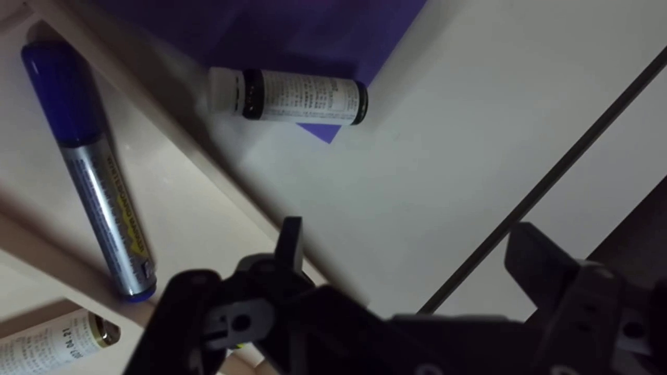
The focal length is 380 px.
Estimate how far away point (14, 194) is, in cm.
17.0
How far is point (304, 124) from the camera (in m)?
0.214
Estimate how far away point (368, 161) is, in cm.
24.7
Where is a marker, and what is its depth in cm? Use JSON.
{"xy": [59, 71], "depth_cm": 14.6}
